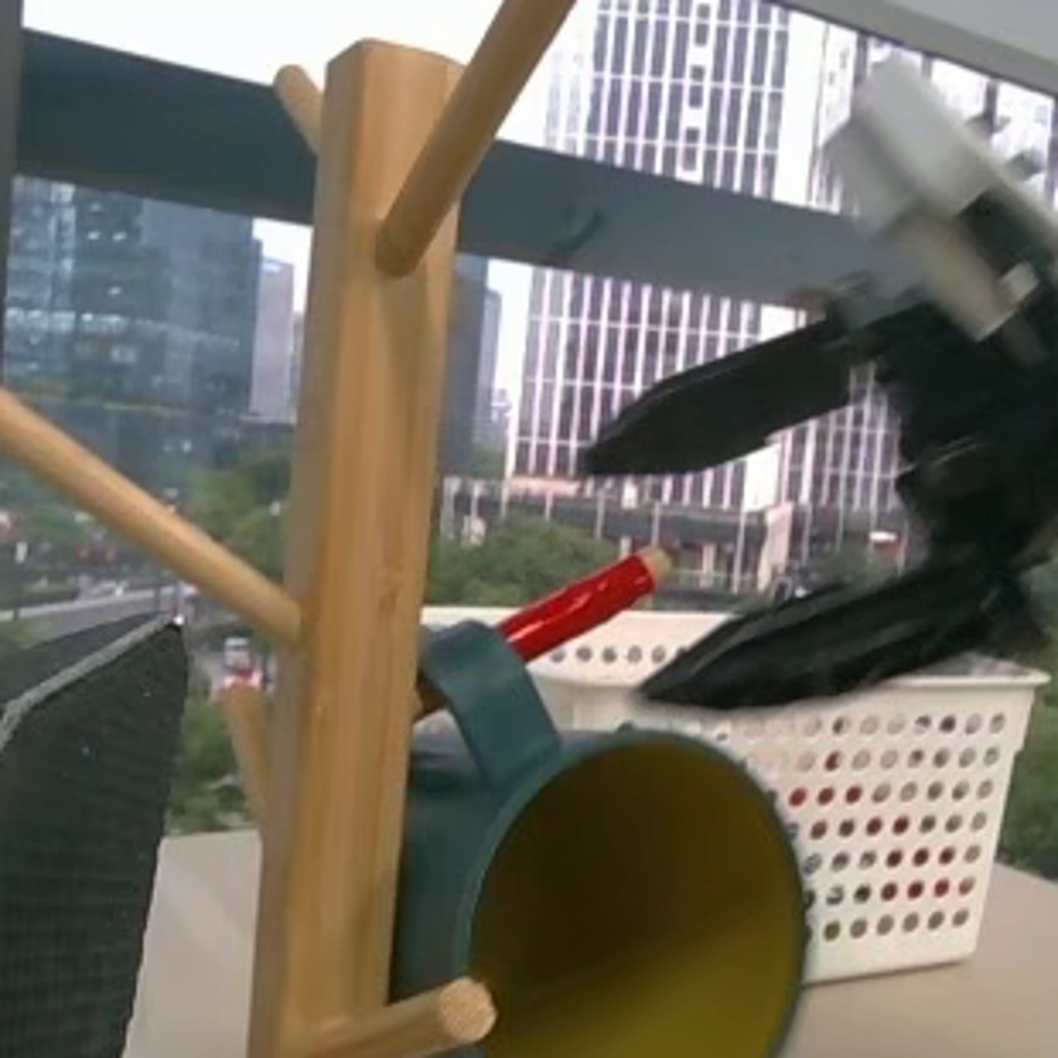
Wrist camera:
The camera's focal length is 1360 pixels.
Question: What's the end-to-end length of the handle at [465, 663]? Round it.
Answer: 3 centimetres.

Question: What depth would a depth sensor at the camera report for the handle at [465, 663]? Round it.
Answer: 24 centimetres.

